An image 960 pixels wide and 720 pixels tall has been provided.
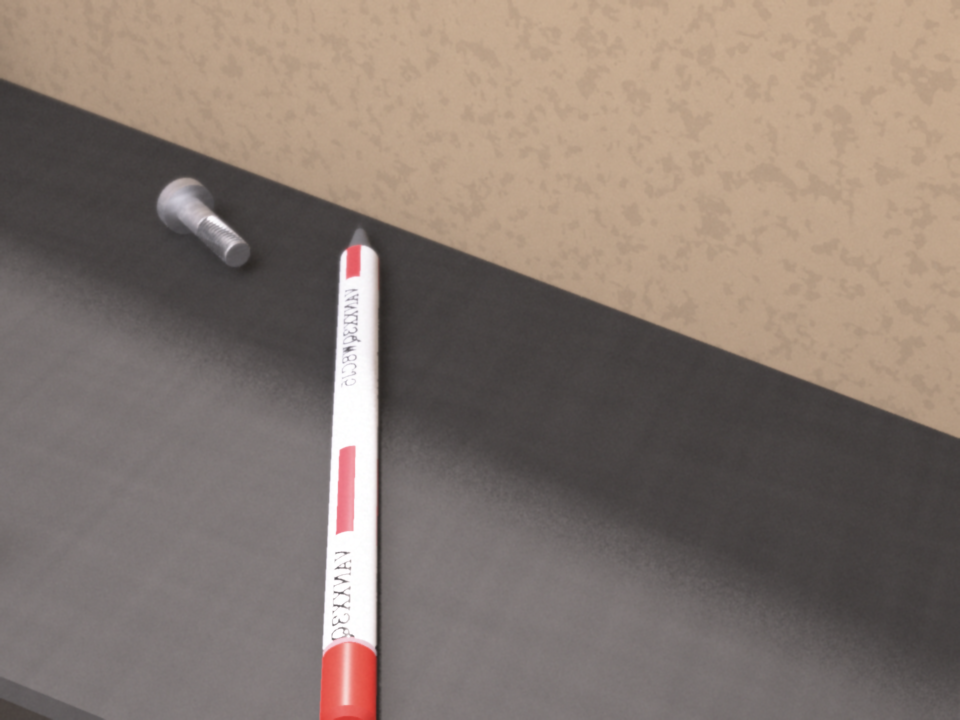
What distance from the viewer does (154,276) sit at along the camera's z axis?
265mm

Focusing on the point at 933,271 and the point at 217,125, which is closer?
the point at 933,271

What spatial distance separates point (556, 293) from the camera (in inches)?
10.18

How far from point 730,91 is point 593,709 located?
0.101 meters

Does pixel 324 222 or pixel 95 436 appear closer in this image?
pixel 95 436

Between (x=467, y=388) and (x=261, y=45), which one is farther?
(x=261, y=45)

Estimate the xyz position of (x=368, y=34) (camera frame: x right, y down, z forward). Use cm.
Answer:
(-2.2, -6.3, 25.3)

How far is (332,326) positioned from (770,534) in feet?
0.305

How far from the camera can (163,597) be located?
0.651 feet

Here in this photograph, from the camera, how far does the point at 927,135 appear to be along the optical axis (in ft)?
0.650

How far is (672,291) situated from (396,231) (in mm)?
65

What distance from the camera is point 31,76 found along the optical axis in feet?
1.069

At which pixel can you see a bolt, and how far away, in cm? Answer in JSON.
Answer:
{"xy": [198, 219], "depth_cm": 26.6}

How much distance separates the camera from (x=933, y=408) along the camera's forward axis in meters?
0.224

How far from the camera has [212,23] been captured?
0.277 metres

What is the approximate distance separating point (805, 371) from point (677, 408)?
0.083 ft

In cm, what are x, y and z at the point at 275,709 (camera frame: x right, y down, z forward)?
(-2.9, 4.9, 18.2)

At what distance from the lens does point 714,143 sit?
8.69 inches
